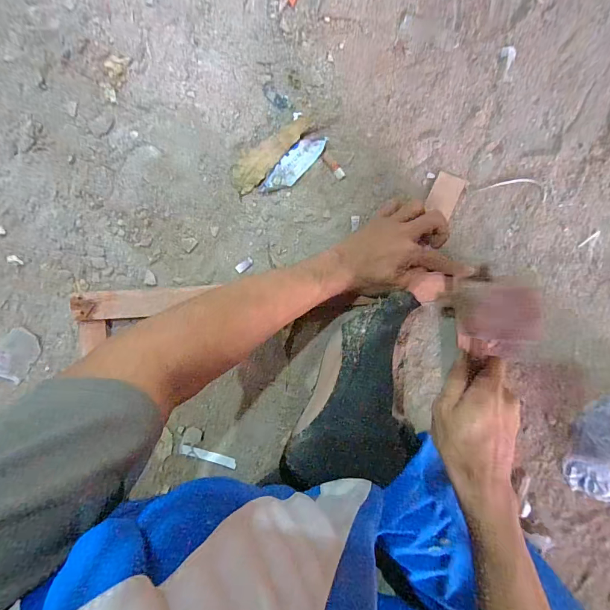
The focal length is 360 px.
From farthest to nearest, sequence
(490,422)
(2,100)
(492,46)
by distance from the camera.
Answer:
(2,100) > (492,46) > (490,422)

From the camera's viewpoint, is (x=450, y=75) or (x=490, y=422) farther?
(x=450, y=75)

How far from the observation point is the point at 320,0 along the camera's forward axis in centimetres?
46.8

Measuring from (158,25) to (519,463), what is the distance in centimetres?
73.9

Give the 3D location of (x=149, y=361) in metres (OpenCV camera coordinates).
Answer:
(-0.106, 0.038, 0.248)

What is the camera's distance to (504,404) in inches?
13.28

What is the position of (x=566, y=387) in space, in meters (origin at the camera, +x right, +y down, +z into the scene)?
(0.332, 0.104, 0.462)

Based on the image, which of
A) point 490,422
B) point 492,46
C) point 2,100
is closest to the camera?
point 490,422

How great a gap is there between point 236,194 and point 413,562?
0.48 m

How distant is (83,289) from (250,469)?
334 millimetres

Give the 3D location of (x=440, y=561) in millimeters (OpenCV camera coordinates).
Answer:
(141, 268, 381)

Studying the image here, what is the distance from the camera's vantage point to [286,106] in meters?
0.47

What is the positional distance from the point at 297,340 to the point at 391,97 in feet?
1.10

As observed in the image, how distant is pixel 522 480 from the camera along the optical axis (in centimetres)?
46.0

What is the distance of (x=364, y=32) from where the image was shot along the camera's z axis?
46.8 centimetres

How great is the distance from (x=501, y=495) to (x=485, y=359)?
0.390 feet

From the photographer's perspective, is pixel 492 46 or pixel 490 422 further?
pixel 492 46

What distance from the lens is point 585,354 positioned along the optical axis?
460mm

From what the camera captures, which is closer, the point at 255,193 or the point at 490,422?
the point at 490,422

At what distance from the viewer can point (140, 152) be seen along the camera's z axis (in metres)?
0.49

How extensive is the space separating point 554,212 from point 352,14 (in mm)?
359

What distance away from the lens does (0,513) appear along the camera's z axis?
14.7cm

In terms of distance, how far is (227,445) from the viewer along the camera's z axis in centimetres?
49.1
